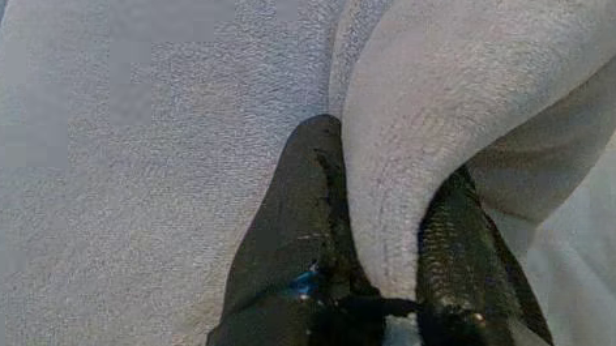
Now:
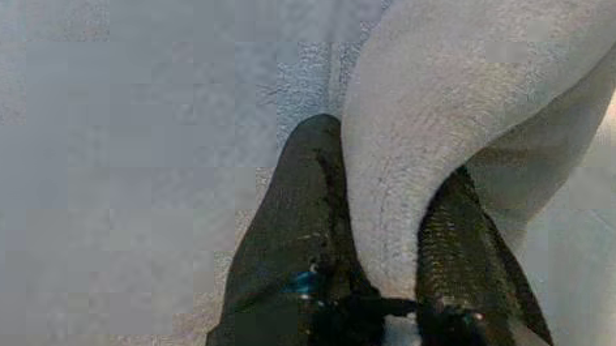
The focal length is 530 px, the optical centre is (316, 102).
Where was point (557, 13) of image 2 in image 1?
moved
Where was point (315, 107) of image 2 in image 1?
moved
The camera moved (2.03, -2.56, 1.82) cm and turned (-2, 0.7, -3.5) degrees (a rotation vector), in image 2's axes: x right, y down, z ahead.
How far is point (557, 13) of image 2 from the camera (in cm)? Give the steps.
In image 1: it moved, so can't triangulate
Estimated depth: about 7.8 cm
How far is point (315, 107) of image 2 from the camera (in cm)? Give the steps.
In image 1: it moved, so can't triangulate
Estimated depth: about 10.0 cm
